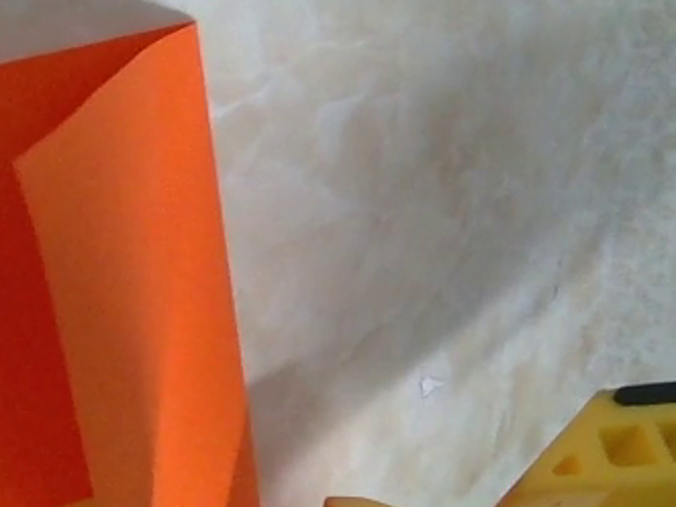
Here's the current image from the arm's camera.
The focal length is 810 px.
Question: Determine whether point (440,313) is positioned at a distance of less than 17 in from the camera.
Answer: Yes.

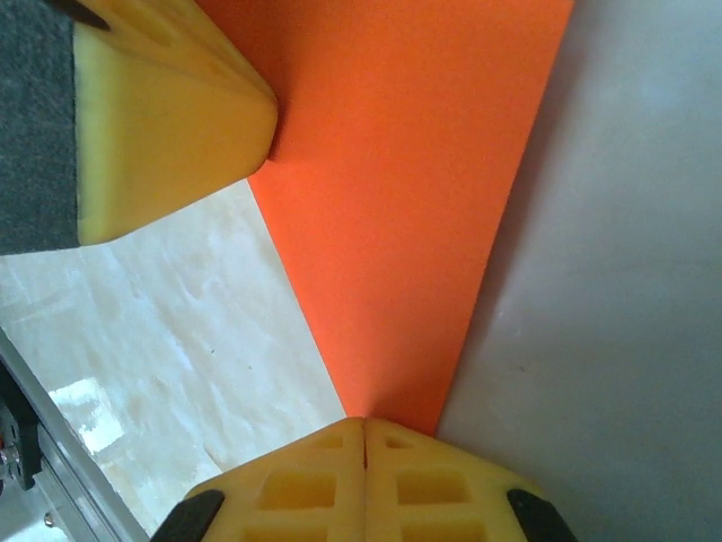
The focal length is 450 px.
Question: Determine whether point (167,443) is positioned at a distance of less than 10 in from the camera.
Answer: Yes.

